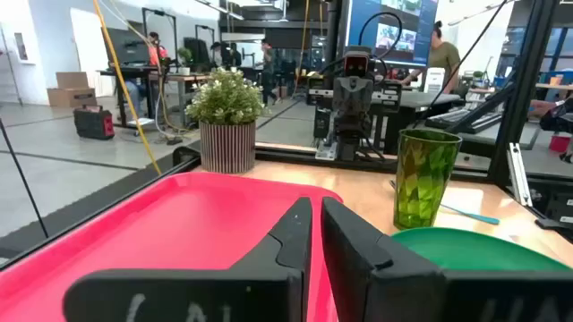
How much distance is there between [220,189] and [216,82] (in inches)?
9.03

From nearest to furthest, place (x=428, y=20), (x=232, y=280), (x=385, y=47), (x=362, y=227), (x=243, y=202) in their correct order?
(x=232, y=280), (x=362, y=227), (x=243, y=202), (x=385, y=47), (x=428, y=20)

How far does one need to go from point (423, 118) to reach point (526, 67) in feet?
1.397

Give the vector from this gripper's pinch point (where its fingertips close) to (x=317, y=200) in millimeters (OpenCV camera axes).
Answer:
(45, 52, 448)

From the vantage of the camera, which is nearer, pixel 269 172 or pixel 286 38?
pixel 269 172

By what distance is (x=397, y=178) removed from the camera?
1.565 feet

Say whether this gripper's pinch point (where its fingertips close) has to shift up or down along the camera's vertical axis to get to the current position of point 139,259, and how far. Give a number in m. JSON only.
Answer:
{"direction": "down", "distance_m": 0.105}

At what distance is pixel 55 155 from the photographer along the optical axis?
324.1cm

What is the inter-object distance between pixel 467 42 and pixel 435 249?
213.30 inches

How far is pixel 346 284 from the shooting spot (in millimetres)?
75

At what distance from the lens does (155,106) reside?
4.420 m

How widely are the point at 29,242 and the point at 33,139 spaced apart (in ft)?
9.113

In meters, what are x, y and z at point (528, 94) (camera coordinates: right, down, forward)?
(0.520, -0.151, 0.621)

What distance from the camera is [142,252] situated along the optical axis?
1.263 ft

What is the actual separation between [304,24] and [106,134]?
11.581 ft

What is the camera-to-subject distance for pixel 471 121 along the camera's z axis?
0.661 metres

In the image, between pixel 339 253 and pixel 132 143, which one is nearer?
pixel 339 253

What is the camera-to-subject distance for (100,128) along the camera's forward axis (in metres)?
3.868

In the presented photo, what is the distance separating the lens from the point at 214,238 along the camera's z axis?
0.425 metres

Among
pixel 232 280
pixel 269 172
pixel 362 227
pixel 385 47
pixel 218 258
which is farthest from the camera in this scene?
pixel 385 47

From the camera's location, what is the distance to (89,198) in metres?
2.296

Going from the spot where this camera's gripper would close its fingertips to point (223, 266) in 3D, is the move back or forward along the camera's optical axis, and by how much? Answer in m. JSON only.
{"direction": "forward", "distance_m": 0.258}

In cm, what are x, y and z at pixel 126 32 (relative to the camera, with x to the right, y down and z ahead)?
(-225.0, -182.3, 398.3)

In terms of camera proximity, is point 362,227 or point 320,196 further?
point 320,196

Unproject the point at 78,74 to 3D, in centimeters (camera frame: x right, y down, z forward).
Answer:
(-393.4, -166.9, 535.9)

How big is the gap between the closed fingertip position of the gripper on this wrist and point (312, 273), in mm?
279

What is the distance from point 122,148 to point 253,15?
319.8 cm
